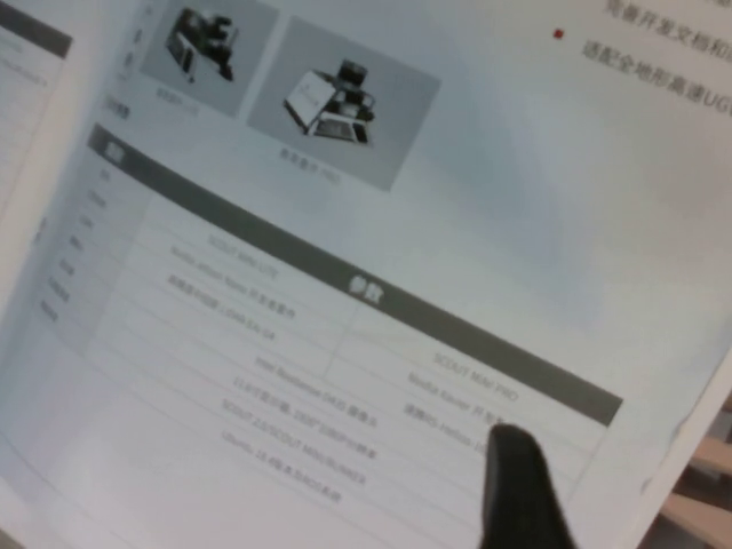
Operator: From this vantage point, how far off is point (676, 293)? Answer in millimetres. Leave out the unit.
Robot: 185
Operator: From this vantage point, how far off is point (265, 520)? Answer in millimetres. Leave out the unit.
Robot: 207
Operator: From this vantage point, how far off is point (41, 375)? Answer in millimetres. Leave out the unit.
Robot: 233
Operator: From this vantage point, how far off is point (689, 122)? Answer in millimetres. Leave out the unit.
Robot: 179
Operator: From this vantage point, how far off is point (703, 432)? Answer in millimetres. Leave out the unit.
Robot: 180
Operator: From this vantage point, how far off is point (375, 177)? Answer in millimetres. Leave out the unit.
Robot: 194
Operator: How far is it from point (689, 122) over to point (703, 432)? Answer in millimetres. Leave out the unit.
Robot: 80
